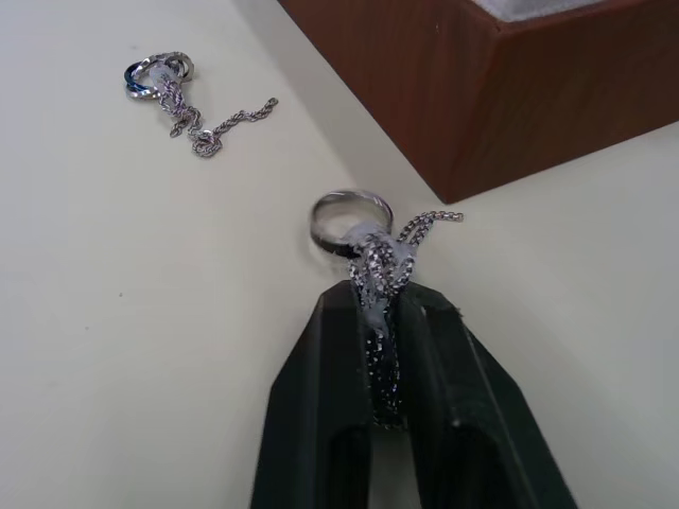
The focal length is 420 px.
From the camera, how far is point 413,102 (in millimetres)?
117

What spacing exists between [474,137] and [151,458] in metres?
0.10

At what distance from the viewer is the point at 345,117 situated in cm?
14.0

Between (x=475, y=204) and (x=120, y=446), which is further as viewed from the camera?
(x=475, y=204)

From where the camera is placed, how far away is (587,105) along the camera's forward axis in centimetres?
11.4

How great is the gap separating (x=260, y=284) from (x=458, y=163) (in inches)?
2.36

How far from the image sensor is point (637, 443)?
0.08m

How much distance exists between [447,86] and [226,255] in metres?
0.07

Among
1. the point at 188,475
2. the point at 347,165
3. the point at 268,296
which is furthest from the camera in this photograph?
the point at 347,165

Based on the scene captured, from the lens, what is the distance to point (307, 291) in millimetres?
99

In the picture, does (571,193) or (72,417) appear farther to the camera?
(571,193)

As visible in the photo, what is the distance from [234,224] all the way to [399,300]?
50mm

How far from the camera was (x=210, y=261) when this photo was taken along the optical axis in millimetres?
105

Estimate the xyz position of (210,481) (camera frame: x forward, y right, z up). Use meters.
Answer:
(0.078, -0.024, -0.043)

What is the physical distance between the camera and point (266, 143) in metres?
0.13

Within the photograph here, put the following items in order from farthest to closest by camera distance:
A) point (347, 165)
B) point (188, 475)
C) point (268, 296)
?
point (347, 165), point (268, 296), point (188, 475)

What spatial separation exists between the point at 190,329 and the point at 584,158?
121mm

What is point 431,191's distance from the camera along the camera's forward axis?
12.2 cm

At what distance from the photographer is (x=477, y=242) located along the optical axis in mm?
108

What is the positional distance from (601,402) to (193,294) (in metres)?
0.09

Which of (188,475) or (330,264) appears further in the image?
(330,264)

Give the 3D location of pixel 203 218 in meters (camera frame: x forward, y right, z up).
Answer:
(0.112, -0.037, 0.009)

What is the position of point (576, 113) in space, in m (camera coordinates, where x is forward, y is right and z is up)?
(0.115, 0.066, 0.039)
